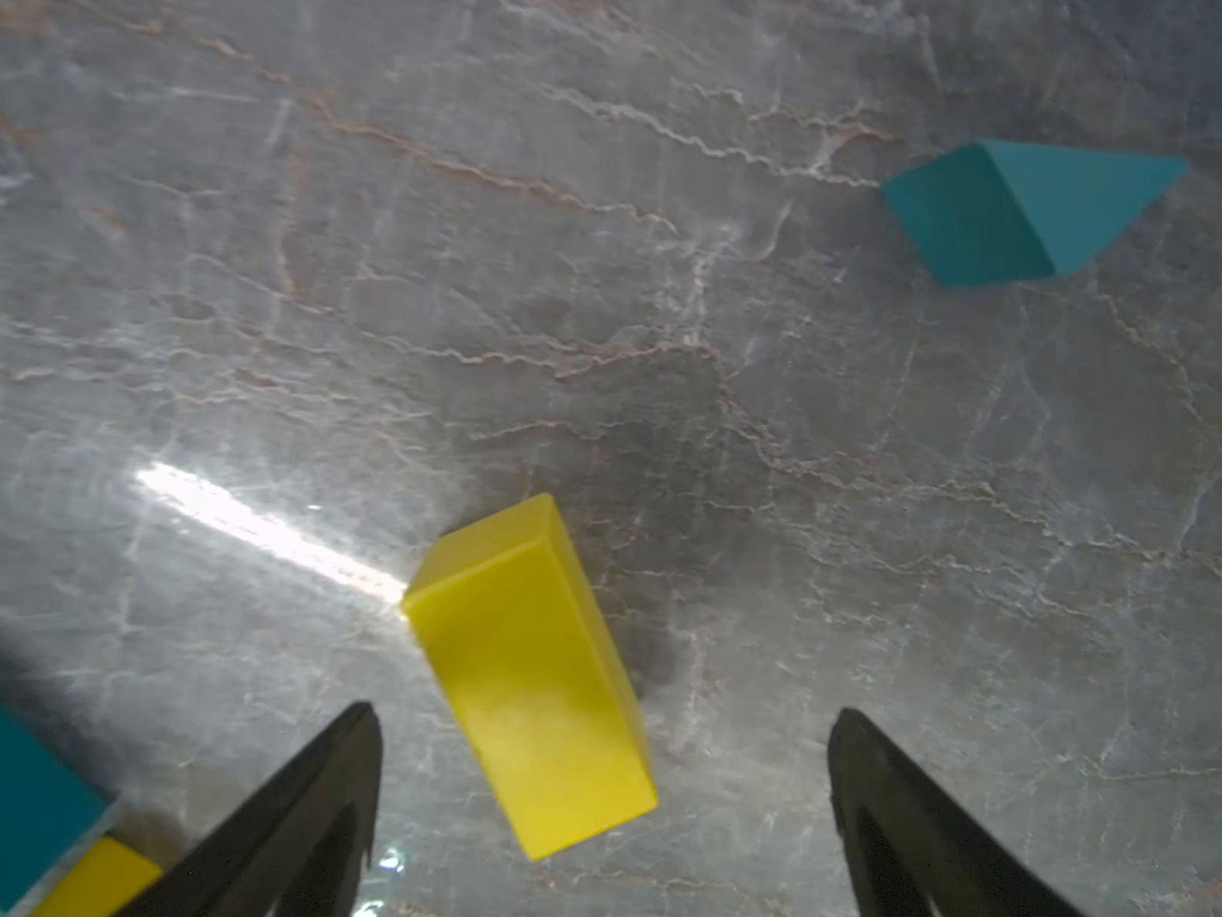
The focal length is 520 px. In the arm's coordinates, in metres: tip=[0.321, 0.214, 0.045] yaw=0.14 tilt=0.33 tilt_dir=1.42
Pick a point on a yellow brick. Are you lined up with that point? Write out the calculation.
Yellow brick: at (499, 606)
Going straight down, the gripper lands at: (597, 722)
Gap right in the picture ≈ -0.018 m
Gap up in the picture ≈ 0.023 m
Picture right, in the arm's axes = (cos(yaw), sin(yaw)) = (cos(0.14), sin(0.14)) = (0.990, 0.140)
Picture up, in the arm's axes = (-sin(yaw), cos(yaw)) = (-0.140, 0.990)
Move = gap right · picture right + gap up · picture up = -0.018 · (0.990, 0.140) + 0.023 · (-0.140, 0.990) = (-0.021, 0.020) m
New position = tip + move = (0.321, 0.214) + (-0.021, 0.020) = (0.300, 0.234) m
Distance to move = √((-0.021)² + 0.020²) = 0.029 m
Lined up (within 0.02 m)? 0.029 ≥ 0.02, so no
